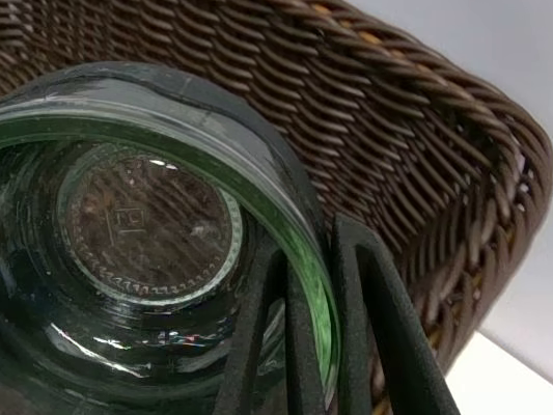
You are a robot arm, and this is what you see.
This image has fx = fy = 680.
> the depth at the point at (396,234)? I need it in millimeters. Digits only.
254
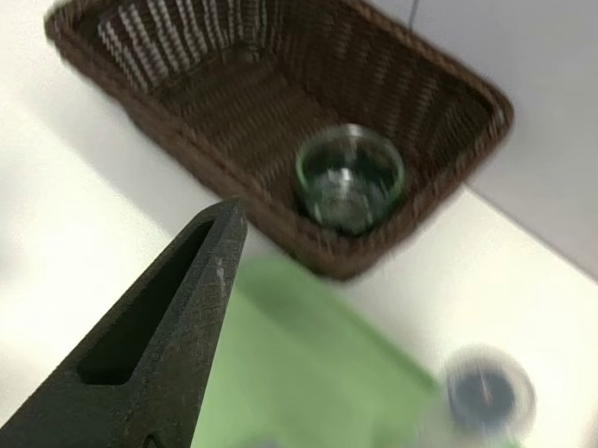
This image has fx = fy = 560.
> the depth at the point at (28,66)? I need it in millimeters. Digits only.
542
